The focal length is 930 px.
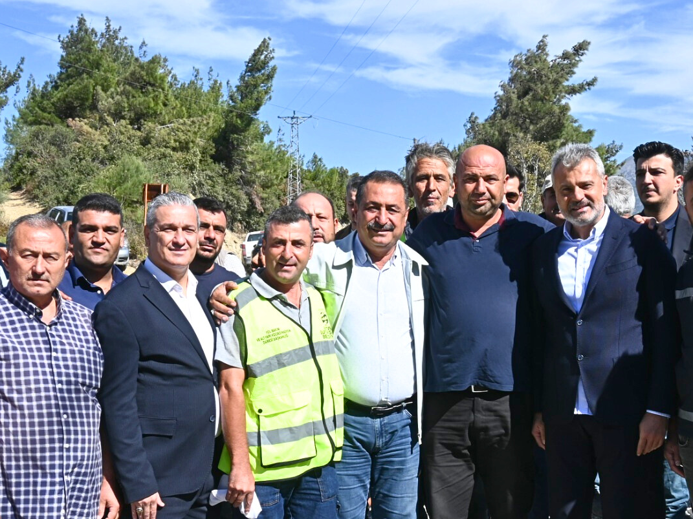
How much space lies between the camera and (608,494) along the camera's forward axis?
13.7 feet

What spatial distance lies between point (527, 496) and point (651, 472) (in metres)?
0.68

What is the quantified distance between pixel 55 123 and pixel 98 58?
4.28m

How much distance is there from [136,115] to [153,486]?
3836 cm

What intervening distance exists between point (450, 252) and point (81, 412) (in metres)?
1.98

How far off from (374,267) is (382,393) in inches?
24.8

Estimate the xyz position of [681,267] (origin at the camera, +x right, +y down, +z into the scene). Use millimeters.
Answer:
(1535, 38, 4196)

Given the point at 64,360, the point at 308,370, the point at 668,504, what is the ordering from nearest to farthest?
the point at 64,360 → the point at 308,370 → the point at 668,504

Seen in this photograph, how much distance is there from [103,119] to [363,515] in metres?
37.8

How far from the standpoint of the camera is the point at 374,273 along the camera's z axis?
4.59 m

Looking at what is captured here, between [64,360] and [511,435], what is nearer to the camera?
[64,360]

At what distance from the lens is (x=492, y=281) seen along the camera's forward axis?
4.57 m

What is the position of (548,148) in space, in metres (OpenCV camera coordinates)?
(7.85, -4.22, 36.18)

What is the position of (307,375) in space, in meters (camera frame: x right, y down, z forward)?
(-0.18, 0.54, 4.24)

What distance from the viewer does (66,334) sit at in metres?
3.61

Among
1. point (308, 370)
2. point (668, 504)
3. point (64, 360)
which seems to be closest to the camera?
point (64, 360)

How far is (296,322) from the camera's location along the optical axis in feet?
14.0

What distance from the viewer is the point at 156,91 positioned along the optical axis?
4183 centimetres

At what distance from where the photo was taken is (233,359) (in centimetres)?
417

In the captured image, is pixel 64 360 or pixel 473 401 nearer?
pixel 64 360

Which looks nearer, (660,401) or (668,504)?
(660,401)

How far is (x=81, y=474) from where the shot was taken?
356cm

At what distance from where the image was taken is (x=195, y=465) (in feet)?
13.0
